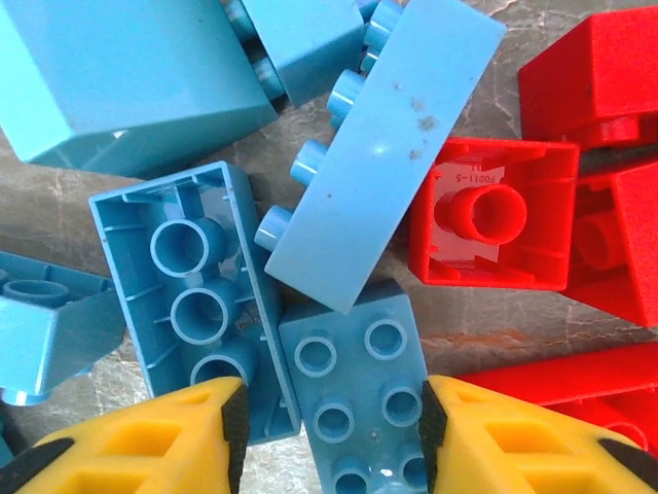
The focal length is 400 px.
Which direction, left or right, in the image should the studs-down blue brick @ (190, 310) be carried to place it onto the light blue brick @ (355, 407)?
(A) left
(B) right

B

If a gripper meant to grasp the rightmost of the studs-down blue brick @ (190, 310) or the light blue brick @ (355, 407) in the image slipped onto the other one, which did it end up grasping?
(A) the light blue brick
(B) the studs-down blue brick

B

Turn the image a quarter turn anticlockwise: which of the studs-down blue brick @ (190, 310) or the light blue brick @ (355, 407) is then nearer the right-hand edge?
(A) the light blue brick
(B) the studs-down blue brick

A

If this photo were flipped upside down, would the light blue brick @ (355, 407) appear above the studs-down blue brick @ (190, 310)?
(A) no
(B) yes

B

